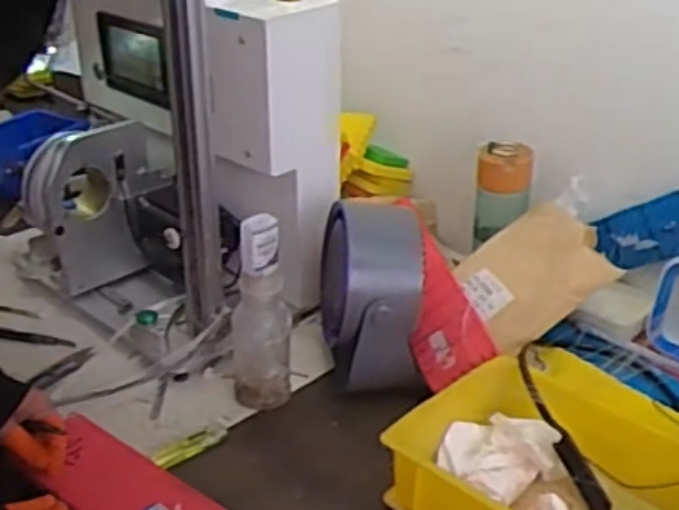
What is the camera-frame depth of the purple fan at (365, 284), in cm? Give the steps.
Edge pixels: (371, 199), (371, 393)
Physical span across the line of sight ≈ 19.8 cm
Span in the image = 393 − 199 = 194 px
Focal length ≈ 860 px
Depth = focal length × physical span ÷ span in the image = 860 × 19.8 ÷ 194 = 87.8 cm
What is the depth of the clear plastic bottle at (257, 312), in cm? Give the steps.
Edge pixels: (261, 214), (261, 411)
Physical span across the line of sight ≈ 19.0 cm
Span in the image = 411 − 214 = 197 px
Depth = focal length × physical span ÷ span in the image = 860 × 19.0 ÷ 197 = 82.9 cm
